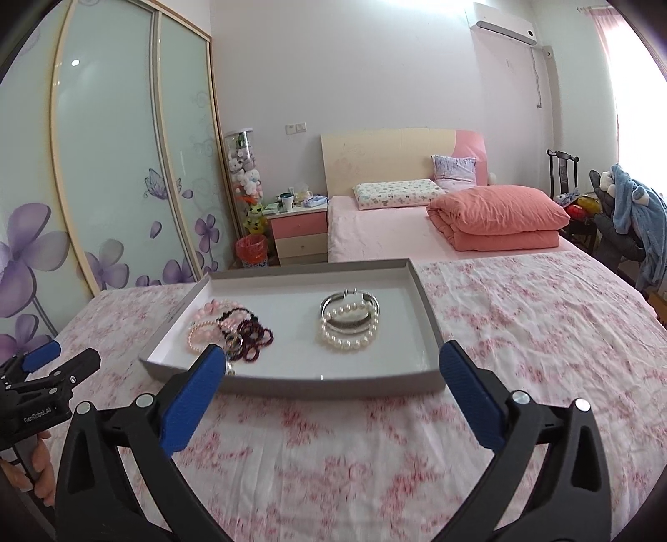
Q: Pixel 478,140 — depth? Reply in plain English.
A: Roughly 1876 millimetres.
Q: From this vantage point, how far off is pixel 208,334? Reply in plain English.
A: Pixel 208,334 sits about 295 millimetres away.
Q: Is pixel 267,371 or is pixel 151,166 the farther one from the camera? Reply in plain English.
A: Pixel 151,166 is the more distant one.
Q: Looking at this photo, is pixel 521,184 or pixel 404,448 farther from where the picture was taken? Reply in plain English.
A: That's pixel 521,184.
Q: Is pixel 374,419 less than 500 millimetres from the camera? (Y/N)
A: Y
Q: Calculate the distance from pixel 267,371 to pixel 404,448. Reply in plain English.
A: roughly 158 millimetres
